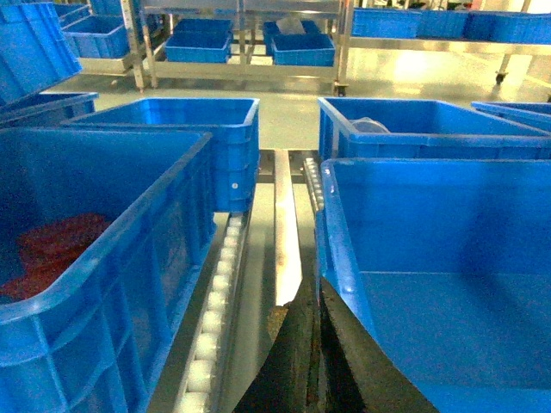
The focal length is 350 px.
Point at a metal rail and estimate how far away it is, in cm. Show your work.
Location: (285, 233)
Endpoints: (275, 227), (297, 227)
Span in the image = 297 - 275 = 22 px
Actual span ≈ 3.9 cm
Depth = focal length · actual span / span in the image = 350 · 3.9 / 22 = 62.0 cm
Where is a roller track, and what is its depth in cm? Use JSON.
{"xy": [215, 292], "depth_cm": 45.5}
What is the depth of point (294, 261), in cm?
52.8
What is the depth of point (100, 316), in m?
0.213
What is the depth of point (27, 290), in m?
0.424
